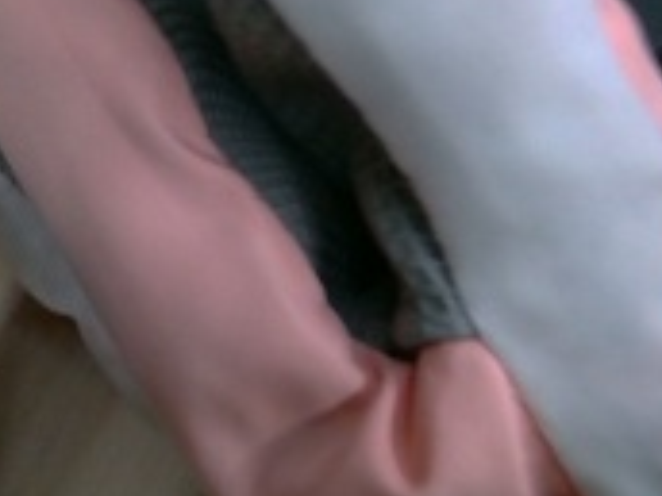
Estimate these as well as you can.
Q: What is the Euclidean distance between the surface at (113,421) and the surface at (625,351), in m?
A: about 0.076 meters
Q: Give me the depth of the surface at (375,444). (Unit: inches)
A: about 2.7 inches
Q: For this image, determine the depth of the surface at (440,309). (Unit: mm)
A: about 69 millimeters
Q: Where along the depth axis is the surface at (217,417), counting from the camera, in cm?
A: about 7.0 centimeters
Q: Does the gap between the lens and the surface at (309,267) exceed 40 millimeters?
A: yep
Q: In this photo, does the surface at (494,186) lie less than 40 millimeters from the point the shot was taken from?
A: nope
